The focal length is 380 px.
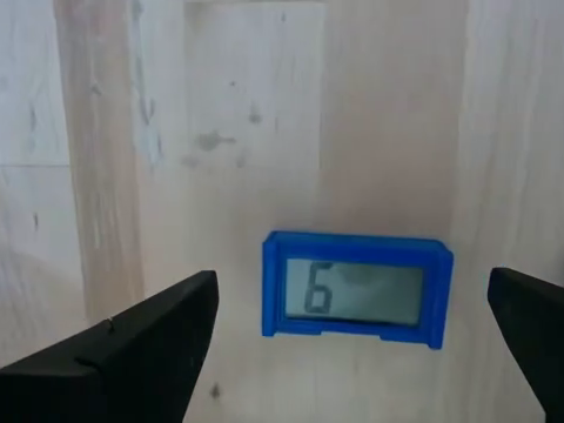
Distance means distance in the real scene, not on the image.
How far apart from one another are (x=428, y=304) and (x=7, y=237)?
0.16m

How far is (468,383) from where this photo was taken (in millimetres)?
136

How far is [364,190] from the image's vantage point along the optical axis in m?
0.13

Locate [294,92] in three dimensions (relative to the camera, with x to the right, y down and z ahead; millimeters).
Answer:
(4, -40, 129)

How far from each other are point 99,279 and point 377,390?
0.12 meters

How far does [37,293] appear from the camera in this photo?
0.16 metres

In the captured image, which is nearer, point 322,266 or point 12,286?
point 322,266

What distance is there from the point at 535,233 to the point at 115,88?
15.5 centimetres

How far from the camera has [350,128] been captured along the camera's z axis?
0.13m

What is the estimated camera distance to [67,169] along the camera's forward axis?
150 mm

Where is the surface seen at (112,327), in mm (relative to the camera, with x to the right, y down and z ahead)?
(-32, 22, 74)

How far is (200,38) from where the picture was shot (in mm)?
132

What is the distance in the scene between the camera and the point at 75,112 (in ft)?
0.48

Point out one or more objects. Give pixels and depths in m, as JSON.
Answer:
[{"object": "small blue rectangular plastic timer", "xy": [356, 289], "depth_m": 0.128}]

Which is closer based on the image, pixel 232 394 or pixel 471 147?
pixel 471 147

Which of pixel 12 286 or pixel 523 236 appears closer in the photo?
pixel 523 236

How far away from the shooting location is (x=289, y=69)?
0.13 m

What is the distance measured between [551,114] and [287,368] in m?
0.13
